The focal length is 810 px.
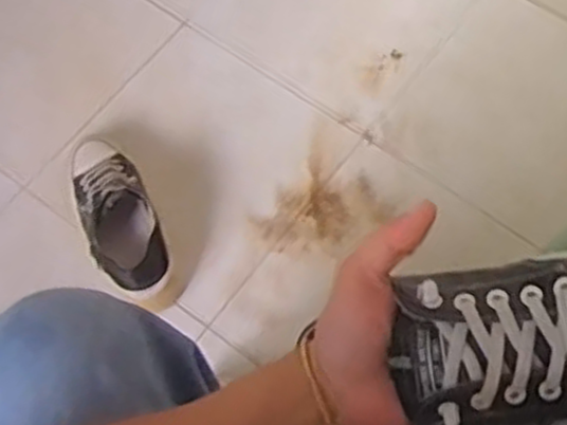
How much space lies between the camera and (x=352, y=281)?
0.394 metres

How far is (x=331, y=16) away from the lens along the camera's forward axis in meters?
1.120

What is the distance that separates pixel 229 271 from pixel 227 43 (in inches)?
13.07

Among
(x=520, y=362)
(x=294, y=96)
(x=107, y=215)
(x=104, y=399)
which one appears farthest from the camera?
(x=294, y=96)

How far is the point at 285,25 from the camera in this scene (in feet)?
3.689

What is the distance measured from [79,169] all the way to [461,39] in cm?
52.5

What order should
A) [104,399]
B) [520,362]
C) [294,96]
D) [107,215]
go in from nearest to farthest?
1. [520,362]
2. [104,399]
3. [107,215]
4. [294,96]

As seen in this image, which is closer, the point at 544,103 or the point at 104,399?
the point at 104,399

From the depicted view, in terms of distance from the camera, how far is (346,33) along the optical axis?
3.621ft

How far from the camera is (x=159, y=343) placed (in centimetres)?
50.6

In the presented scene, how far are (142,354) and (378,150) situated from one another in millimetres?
604

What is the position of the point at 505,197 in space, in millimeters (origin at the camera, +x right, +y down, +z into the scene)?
(269, -18, 960)

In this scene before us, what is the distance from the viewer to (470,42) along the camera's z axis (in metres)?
1.068

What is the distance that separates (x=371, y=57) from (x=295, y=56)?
10.4 centimetres

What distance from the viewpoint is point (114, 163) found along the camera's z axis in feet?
3.356

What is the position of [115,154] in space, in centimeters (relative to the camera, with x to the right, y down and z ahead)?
(-20.6, -7.2, 102.9)

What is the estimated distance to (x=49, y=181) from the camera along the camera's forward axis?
3.567 feet

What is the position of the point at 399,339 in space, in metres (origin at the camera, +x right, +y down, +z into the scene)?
(0.056, 0.062, 0.391)

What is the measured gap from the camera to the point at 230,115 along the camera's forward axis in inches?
42.52

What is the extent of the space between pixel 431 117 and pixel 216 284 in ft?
1.140

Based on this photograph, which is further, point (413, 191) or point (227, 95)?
point (227, 95)

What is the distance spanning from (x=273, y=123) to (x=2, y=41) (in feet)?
1.393

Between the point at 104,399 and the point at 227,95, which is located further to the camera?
the point at 227,95
